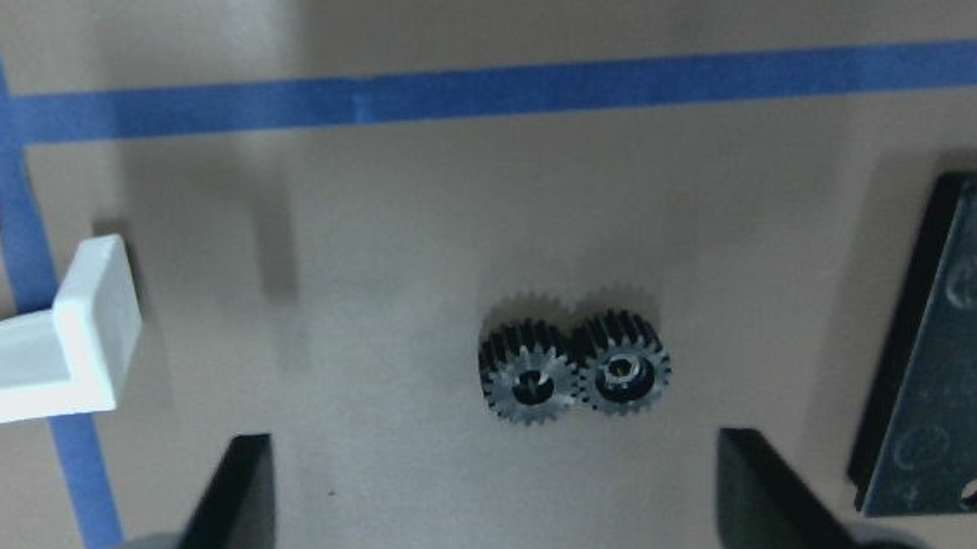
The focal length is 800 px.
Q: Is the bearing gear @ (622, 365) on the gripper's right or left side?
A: Going by the photo, right.
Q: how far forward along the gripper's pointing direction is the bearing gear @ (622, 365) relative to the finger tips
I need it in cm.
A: It's 2.0 cm.
